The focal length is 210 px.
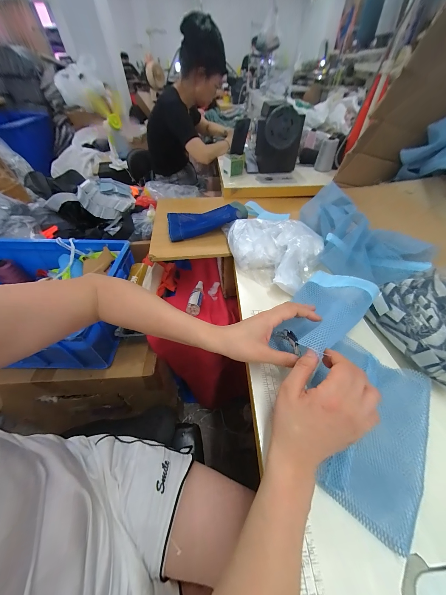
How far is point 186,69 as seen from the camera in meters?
1.06

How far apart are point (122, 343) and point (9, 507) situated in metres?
0.42

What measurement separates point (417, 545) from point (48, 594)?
1.278 ft

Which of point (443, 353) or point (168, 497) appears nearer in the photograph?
point (443, 353)

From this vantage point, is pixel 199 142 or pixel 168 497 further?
pixel 199 142

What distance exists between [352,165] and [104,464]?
0.87 meters

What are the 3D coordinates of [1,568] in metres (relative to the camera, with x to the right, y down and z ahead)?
(-0.190, 0.232, 0.182)

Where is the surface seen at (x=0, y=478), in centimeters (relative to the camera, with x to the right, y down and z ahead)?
(-20.2, 16.4, 19.3)

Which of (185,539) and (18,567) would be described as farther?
(185,539)

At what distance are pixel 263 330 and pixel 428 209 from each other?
47.6 cm

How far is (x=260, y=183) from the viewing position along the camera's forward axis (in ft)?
2.67

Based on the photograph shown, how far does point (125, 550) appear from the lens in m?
0.29

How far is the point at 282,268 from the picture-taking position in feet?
1.34

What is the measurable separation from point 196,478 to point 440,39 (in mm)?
934

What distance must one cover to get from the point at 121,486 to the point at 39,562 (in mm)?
114

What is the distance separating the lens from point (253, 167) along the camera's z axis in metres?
0.88

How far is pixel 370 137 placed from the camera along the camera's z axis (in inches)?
20.98

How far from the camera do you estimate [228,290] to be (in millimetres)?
627

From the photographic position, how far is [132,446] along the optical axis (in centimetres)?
40.7

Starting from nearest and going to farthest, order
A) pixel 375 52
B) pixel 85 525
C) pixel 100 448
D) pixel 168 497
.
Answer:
pixel 85 525, pixel 168 497, pixel 100 448, pixel 375 52

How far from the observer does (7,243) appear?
2.154 ft

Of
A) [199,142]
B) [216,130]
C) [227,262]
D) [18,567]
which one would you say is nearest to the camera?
[18,567]

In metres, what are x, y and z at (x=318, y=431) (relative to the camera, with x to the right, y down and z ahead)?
(0.099, 0.138, 0.219)
